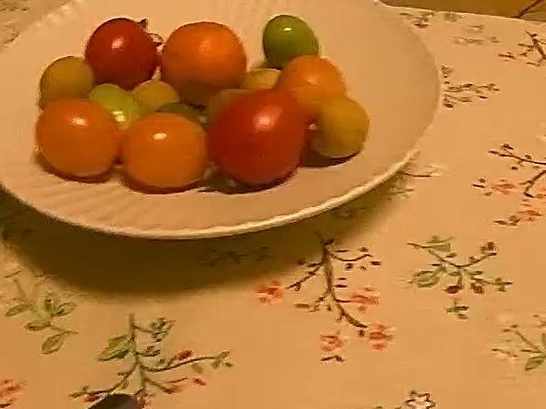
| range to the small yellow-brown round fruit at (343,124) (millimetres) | 271 |
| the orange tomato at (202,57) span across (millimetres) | 40 |
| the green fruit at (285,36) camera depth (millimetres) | 317 |
